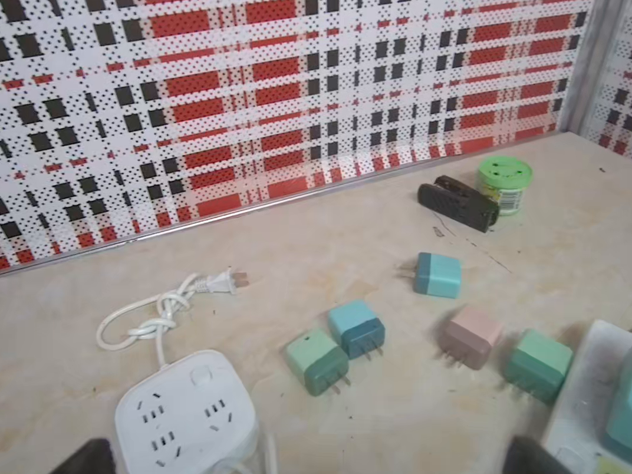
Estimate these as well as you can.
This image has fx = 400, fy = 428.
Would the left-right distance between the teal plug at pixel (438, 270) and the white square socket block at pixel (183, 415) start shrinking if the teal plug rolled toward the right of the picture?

No

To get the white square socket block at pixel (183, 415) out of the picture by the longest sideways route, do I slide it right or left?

Right

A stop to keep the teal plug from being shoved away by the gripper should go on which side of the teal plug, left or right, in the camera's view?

Right

